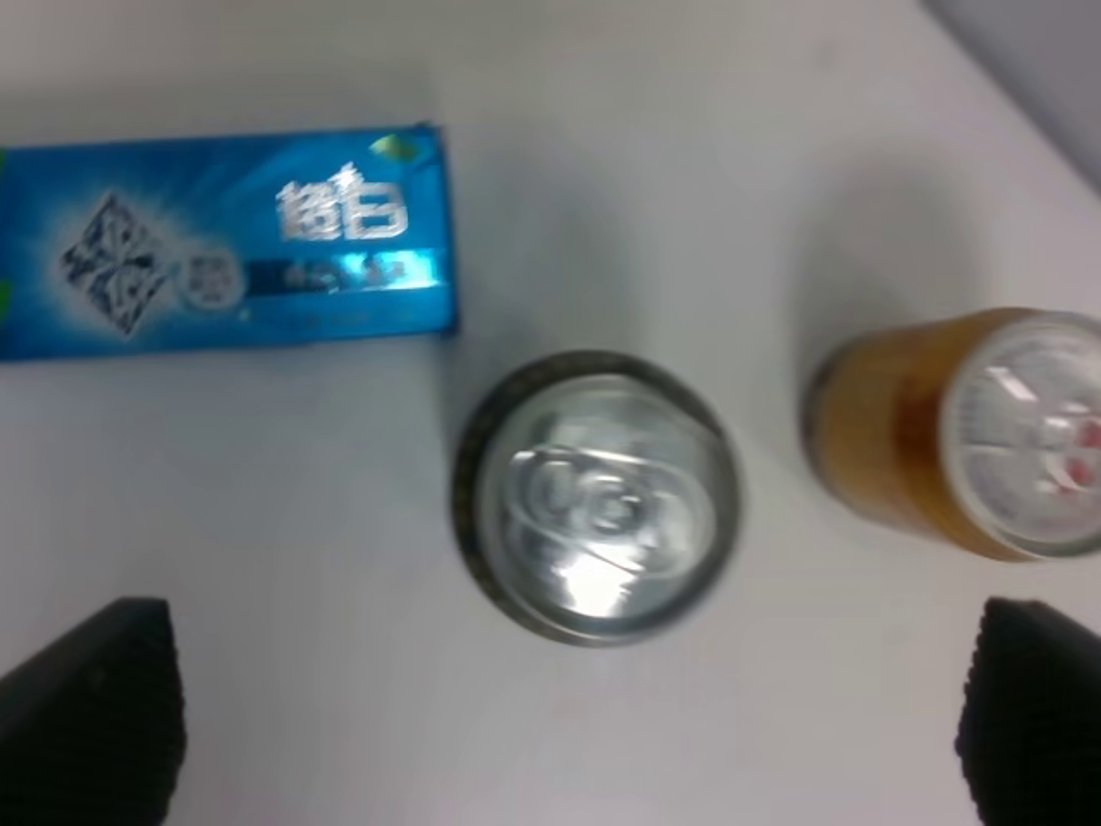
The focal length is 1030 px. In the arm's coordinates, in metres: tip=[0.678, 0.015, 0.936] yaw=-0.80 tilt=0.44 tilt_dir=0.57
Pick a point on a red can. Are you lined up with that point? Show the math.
Red can: pixel (597, 499)
Spot straight below the gripper: (525, 583)
Offset right in the picture ~ 0.015 m
Offset up in the picture ~ 0.016 m
Picture right, in the arm's axes = (cos(yaw), sin(yaw)) = (cos(-0.80), sin(-0.80)) = (0.697, -0.717)
Picture up, in the arm's axes = (-sin(yaw), cos(yaw)) = (0.717, 0.697)
Move = offset right * picture right + offset up * picture up = 0.015 * (0.697, -0.717) + 0.016 * (0.717, 0.697) = (0.022, 0.000) m
Target = tip + move = (0.678, 0.015) + (0.022, 0.000) = (0.700, 0.015) m
Length of the move = sqrt(0.022**2 + 0.000**2) = 0.022 m
Lined up (within 0.02 m)? 0.022 >= 0.02, so no
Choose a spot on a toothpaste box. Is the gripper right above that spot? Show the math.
Toothpaste box: pixel (226, 241)
Spot straight below the gripper: (525, 583)
Offset right in the picture ~ -0.073 m
Offset up in the picture ~ 0.082 m
Picture right, in the arm's axes = (cos(yaw), sin(yaw)) = (cos(-0.80), sin(-0.80)) = (0.697, -0.717)
Picture up, in the arm's axes = (-sin(yaw), cos(yaw)) = (0.717, 0.697)
Move = offset right * picture right + offset up * picture up = -0.073 * (0.697, -0.717) + 0.082 * (0.717, 0.697) = (0.008, 0.109) m
Target = tip + move = (0.678, 0.015) + (0.008, 0.109) = (0.686, 0.124) m
Length of the move = sqrt(0.008**2 + 0.109**2) = 0.109 m
Lined up (within 0.02 m)? 0.109 >= 0.02, so no
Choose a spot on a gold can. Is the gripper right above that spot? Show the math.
Gold can: pixel (964, 432)
Spot straight below the gripper: (525, 583)
Offset right in the picture ~ 0.099 m
Offset up in the picture ~ 0.030 m
Picture right, in the arm's axes = (cos(yaw), sin(yaw)) = (cos(-0.80), sin(-0.80)) = (0.697, -0.717)
Picture up, in the arm's axes = (-sin(yaw), cos(yaw)) = (0.717, 0.697)
Move = offset right * picture right + offset up * picture up = 0.099 * (0.697, -0.717) + 0.030 * (0.717, 0.697) = (0.091, -0.050) m
Target = tip + move = (0.678, 0.015) + (0.091, -0.050) = (0.769, -0.035) m
Length of the move = sqrt(0.091**2 + (-0.050)**2) = 0.104 m
Lined up (within 0.02 m)? 0.104 >= 0.02, so no
